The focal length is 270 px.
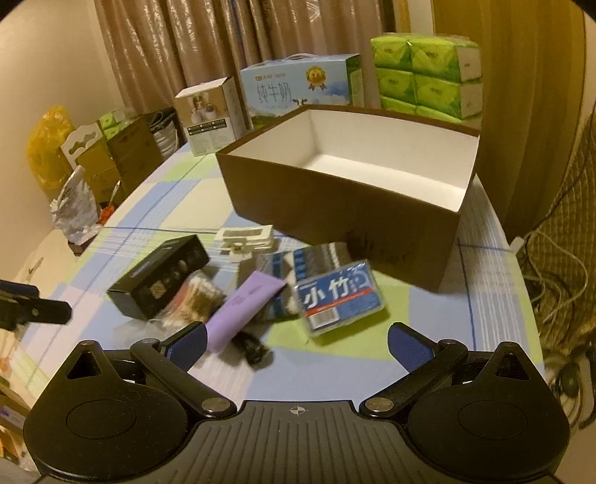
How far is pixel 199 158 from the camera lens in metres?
0.685

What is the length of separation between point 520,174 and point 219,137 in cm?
89.3

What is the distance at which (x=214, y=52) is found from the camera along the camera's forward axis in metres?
1.213

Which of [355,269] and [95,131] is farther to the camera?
[95,131]

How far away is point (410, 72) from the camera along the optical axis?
0.484m

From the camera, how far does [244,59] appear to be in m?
1.213

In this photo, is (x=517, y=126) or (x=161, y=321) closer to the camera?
(x=161, y=321)

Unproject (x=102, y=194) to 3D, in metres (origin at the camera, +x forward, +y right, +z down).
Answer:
(1.112, -0.969, -0.312)

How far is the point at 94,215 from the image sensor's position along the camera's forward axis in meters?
1.033

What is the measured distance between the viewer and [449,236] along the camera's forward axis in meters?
0.233

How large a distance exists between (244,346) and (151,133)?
1.516m

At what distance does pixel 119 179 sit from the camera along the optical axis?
1.083 m

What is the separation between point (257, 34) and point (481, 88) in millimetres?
1220

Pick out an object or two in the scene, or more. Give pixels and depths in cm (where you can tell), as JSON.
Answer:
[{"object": "black shaver box", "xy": [160, 277], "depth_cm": 29.8}, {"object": "blue-labelled clear case", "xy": [337, 298]}, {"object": "purple tube", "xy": [246, 305], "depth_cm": 28.0}, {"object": "empty brown box", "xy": [346, 220], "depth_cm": 30.8}]

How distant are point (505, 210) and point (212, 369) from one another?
0.946 m

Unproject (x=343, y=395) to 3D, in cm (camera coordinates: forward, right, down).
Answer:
(23.4, 4.2, 12.8)

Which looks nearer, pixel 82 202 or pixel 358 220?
pixel 358 220

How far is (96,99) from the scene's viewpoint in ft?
4.431
